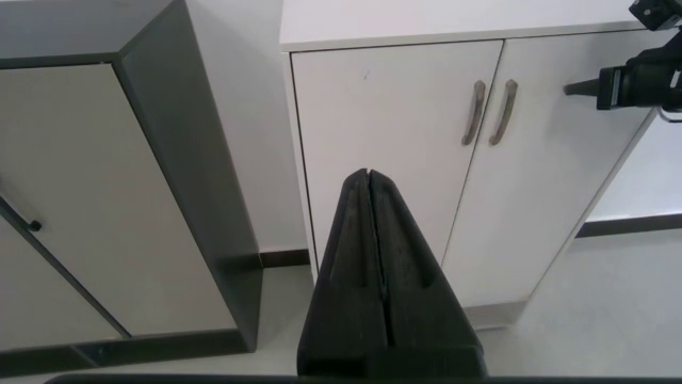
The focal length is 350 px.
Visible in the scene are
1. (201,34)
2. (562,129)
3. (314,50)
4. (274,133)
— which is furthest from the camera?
(274,133)

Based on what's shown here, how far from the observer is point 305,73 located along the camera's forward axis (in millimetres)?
394

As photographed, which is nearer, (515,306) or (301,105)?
(301,105)

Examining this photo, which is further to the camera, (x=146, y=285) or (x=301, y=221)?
(x=301, y=221)

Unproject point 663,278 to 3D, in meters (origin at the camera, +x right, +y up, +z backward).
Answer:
(0.931, -0.228, -0.997)

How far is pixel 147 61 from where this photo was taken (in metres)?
0.43

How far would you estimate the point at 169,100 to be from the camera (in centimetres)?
48.8

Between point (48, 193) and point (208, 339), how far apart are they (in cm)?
49.3

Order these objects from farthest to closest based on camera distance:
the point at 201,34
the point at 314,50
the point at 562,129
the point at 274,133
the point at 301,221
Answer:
the point at 301,221 > the point at 274,133 > the point at 201,34 > the point at 562,129 > the point at 314,50

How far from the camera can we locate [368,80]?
40.8cm

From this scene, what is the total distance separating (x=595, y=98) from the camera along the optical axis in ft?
1.48

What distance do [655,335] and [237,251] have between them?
3.506ft

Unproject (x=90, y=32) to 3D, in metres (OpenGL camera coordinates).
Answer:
(-0.298, 0.200, -0.422)

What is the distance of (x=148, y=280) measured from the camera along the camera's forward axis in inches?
25.03

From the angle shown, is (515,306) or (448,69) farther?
(515,306)

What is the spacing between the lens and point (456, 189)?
55.2cm

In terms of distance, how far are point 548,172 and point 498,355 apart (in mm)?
553

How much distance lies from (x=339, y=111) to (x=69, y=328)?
0.74 metres

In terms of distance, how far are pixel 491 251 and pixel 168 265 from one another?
1.939 feet

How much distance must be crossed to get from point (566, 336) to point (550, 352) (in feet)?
0.22

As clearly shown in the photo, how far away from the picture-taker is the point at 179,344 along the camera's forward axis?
84.9cm

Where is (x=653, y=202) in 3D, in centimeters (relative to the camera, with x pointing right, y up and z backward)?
(98.1, -1.0, -108.0)

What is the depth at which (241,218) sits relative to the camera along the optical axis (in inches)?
33.35
